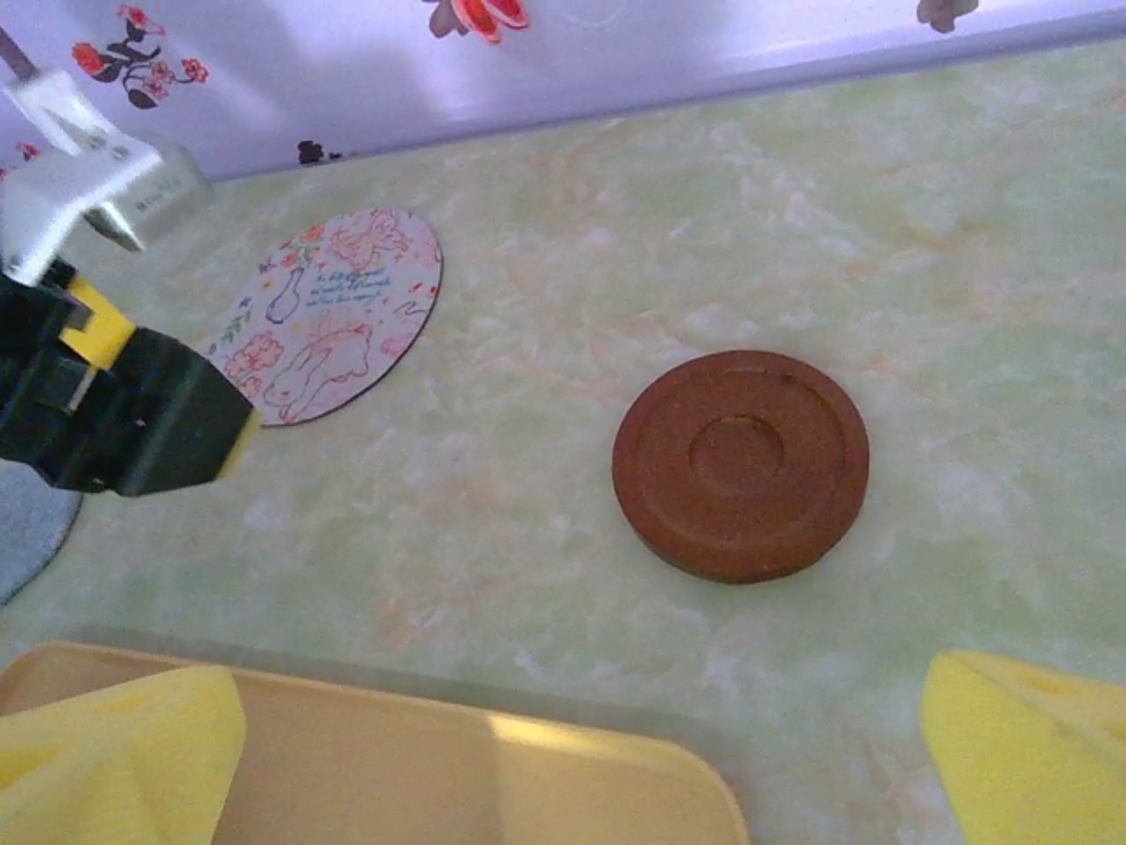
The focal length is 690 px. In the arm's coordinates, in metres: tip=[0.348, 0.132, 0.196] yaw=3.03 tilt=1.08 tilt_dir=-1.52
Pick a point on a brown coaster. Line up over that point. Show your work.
Brown coaster: at (741, 453)
Going straight down, the gripper lands at: (735, 819)
Gap right in the picture ≈ 0.025 m
Gap up in the picture ≈ 0.139 m
Picture right, in the arm's axes = (cos(yaw), sin(yaw)) = (cos(3.03), sin(3.03)) = (-0.994, 0.111)
Picture up, in the arm's axes = (-sin(yaw), cos(yaw)) = (-0.111, -0.994)
Move = gap right · picture right + gap up · picture up = 0.025 · (-0.994, 0.111) + 0.139 · (-0.111, -0.994) = (-0.040, -0.135) m
Goal = tip + move = (0.348, 0.132) + (-0.040, -0.135) = (0.308, -0.003) m
Distance to move = √((-0.040)² + (-0.135)²) = 0.141 m
Lined up already (within 0.02 m)? 0.141 ≥ 0.02, so no
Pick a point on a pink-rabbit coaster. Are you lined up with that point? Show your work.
Pink-rabbit coaster: at (338, 303)
Going straight down, the gripper lands at: (735, 819)
Gap right in the picture ≈ -0.210 m
Gap up in the picture ≈ 0.306 m
Picture right, in the arm's axes = (cos(yaw), sin(yaw)) = (cos(3.03), sin(3.03)) = (-0.994, 0.111)
Picture up, in the arm's axes = (-sin(yaw), cos(yaw)) = (-0.111, -0.994)
Move = gap right · picture right + gap up · picture up = -0.210 · (-0.994, 0.111) + 0.306 · (-0.111, -0.994) = (0.175, -0.327) m
Goal = tip + move = (0.348, 0.132) + (0.175, -0.327) = (0.523, -0.195) m
Distance to move = √(0.175² + (-0.327)²) = 0.371 m
Lined up (within 0.02 m)? 0.371 ≥ 0.02, so no
